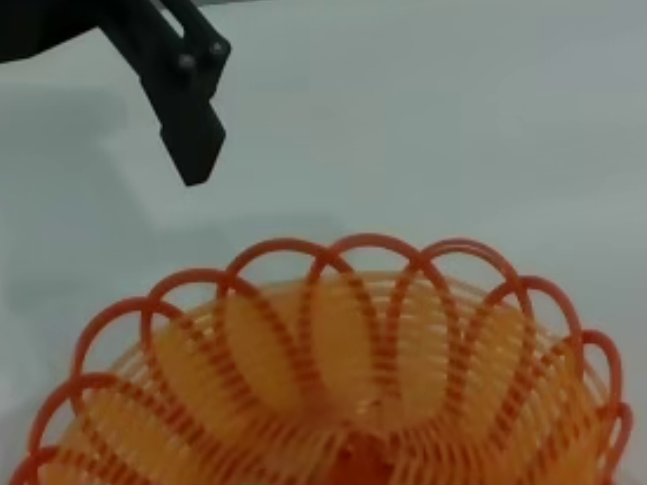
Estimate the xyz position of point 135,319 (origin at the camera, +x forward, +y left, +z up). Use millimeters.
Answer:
(491, 65, -27)

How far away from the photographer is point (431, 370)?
0.43 metres

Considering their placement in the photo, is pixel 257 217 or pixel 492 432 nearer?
pixel 492 432

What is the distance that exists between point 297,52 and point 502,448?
0.35 m

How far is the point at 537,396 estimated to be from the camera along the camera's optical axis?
0.41 meters

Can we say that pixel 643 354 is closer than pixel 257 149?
Yes

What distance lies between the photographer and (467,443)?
1.353ft

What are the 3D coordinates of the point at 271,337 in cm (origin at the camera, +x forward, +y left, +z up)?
(43.1, 1.6, -2.9)

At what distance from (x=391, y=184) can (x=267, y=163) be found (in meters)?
0.06

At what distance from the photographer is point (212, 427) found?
415mm

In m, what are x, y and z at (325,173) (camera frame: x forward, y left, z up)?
(0.597, -0.001, 0.029)

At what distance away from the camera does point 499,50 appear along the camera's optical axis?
724 millimetres

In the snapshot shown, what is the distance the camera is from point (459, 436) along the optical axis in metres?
0.42

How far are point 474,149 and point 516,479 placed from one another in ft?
0.81

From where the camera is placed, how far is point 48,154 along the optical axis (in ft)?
2.00

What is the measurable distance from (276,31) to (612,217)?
0.814ft

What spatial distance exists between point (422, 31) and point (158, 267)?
27.7 cm

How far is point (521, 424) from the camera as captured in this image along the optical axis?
0.41 m

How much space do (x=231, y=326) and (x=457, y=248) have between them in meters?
0.12

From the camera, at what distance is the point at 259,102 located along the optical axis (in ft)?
2.17
